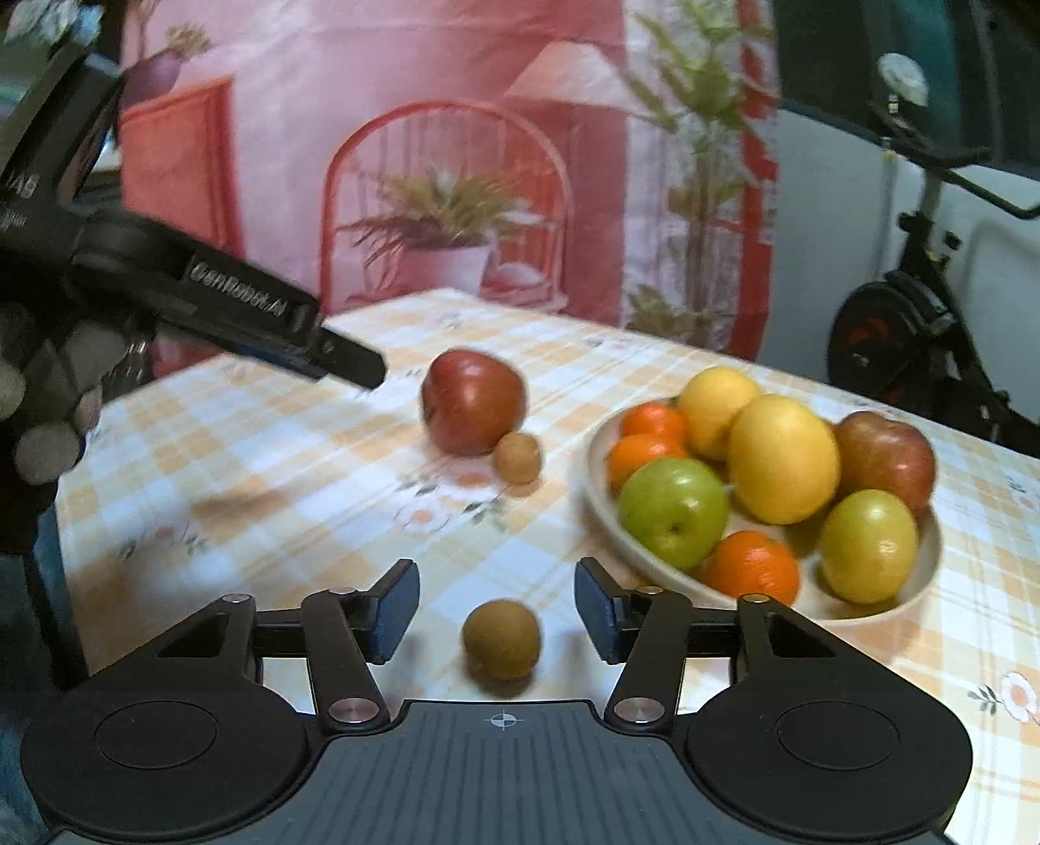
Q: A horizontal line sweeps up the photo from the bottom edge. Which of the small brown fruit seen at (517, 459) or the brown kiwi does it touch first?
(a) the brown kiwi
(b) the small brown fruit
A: (a) the brown kiwi
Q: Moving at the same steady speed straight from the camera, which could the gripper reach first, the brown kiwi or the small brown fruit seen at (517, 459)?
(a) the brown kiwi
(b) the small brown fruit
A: (a) the brown kiwi
